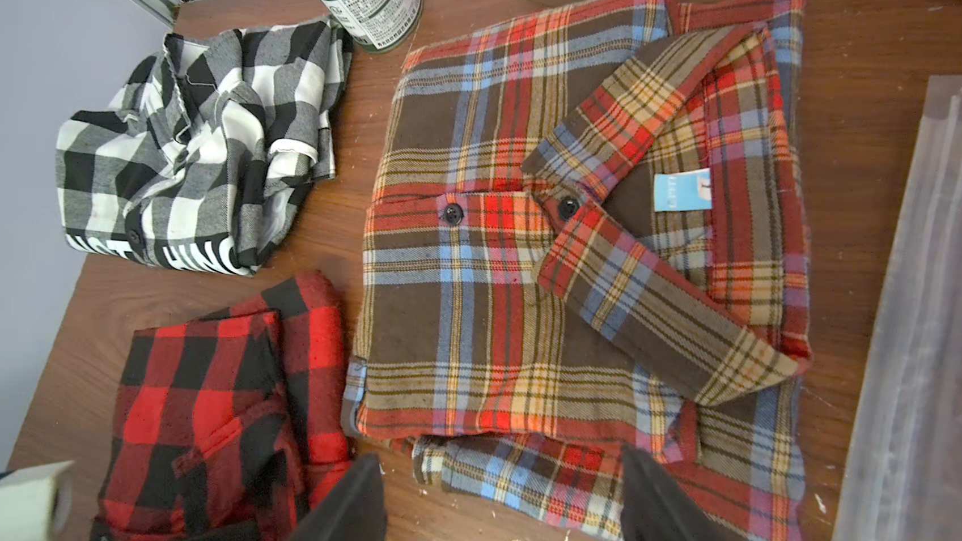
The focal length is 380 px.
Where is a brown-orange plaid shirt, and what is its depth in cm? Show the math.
Position in the image: (516, 269)
Edges: (573, 527), (589, 0)
Size in the image = sqrt((589 - 573)^2 + (527 - 0)^2) = 527 px
True size: about 30.1 cm
Distance from the camera = focal length * true size / size in the image = 380 * 30.1 / 527 = 21.7 cm
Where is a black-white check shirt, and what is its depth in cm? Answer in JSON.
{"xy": [181, 152], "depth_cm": 40.4}
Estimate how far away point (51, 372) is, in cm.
40.2
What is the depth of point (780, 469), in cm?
17.9
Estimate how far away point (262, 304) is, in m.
0.31
